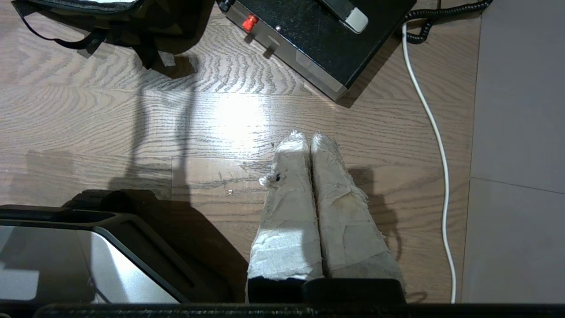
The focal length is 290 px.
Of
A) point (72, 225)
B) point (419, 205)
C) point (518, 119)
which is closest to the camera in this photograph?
point (72, 225)

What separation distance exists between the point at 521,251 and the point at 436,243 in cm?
15.6

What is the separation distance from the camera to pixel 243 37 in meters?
0.564

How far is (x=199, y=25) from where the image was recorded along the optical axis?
0.563 metres

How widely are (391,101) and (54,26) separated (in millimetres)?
693

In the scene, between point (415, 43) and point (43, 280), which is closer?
point (43, 280)

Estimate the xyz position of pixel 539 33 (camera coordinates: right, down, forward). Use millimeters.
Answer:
(384, -192, 421)

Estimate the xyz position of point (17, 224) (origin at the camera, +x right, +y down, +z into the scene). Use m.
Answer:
(-0.343, 0.081, 0.366)

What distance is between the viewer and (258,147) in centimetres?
57.4

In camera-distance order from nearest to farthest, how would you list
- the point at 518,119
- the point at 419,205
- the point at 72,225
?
1. the point at 72,225
2. the point at 518,119
3. the point at 419,205

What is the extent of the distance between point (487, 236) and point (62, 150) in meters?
0.853

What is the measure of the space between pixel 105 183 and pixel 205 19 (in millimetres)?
390

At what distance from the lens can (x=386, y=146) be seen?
1.869 ft

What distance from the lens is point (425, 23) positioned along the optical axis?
0.546 meters

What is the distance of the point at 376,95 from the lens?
565 millimetres

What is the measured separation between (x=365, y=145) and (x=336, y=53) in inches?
8.52

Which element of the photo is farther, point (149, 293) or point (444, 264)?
point (444, 264)

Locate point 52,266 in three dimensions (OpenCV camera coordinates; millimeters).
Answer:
(-302, 137, 371)

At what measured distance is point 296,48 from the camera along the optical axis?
423mm

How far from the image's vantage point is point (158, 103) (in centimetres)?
57.2

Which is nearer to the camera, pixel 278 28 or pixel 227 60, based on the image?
pixel 278 28

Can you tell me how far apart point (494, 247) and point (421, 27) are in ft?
1.419

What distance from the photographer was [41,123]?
0.578 meters
